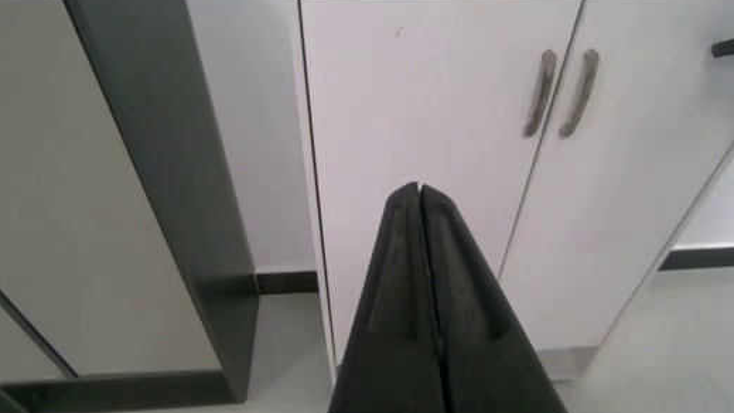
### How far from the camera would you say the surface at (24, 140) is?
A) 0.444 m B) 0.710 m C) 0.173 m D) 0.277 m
A)

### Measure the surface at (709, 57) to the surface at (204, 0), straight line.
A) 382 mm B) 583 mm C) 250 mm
B)

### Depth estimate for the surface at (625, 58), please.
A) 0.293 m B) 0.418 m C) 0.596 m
B)

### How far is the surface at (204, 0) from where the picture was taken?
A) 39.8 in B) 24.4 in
B)

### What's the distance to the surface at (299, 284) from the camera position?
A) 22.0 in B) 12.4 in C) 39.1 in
C)

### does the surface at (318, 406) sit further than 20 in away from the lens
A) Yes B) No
A)

